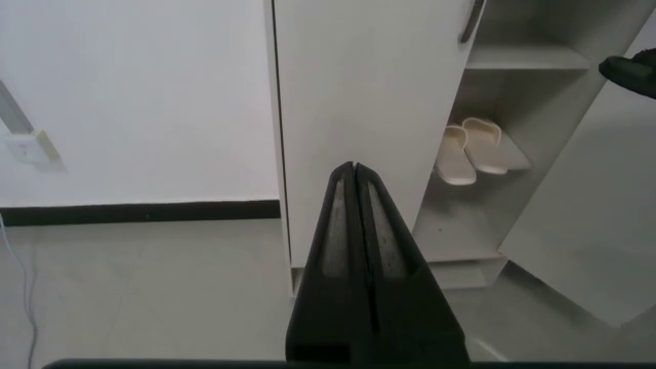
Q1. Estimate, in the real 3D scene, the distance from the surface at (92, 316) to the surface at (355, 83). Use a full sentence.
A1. The distance of the surface at (92, 316) from the surface at (355, 83) is about 86.6 centimeters.

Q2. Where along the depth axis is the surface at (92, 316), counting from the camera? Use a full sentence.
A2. Measured from the camera, the surface at (92, 316) is 83.7 centimeters away.

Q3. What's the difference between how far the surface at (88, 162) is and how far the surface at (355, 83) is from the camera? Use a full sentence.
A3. Depth-wise, the surface at (88, 162) exceeds the surface at (355, 83) by 42.0 centimeters.

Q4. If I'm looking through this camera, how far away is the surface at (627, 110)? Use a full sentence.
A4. The surface at (627, 110) lies at roughly 52.0 centimeters from the camera.

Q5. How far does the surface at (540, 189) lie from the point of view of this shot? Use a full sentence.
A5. In camera coordinates, the surface at (540, 189) has a depth of 66.7 centimeters.

